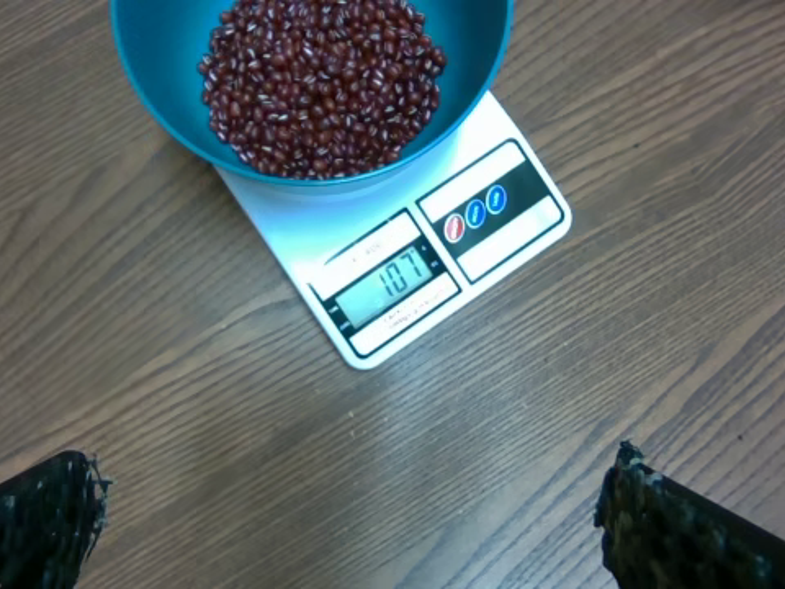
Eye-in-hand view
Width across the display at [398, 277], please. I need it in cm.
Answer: Around 2 centimetres.
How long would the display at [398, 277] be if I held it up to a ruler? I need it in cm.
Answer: Around 5 centimetres.
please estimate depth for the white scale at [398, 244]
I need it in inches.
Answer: Around 11 inches.
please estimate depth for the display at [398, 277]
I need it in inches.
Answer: Around 11 inches.
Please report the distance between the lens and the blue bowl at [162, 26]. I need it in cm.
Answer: Around 25 centimetres.
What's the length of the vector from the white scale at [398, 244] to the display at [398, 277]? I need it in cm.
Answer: Around 2 centimetres.
